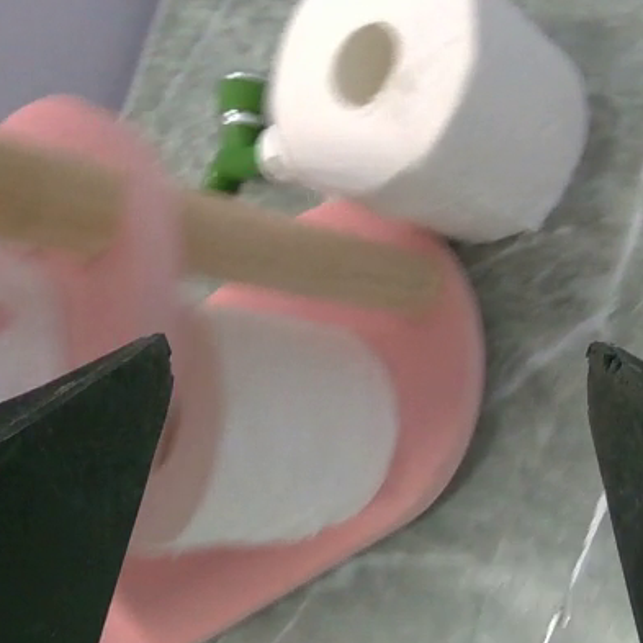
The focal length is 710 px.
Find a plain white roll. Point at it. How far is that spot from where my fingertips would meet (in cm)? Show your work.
Where the fingertips would meet: pixel (373, 354), depth ≈ 14.9 cm
Plain white roll: pixel (424, 87), depth ≈ 27.0 cm
Forward = object depth − fingertip depth = 27.0 − 14.9 = 12.1 cm
Right of the fingertips ≈ 1.5 cm
Down from the fingertips ≈ -8.6 cm
Total distance = √(forward² + right² + down²) = √(12.1² + 1.5² + (-8.6)²) = 14.9 cm
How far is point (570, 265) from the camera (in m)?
0.330
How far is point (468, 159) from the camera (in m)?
0.279
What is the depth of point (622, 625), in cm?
28.8
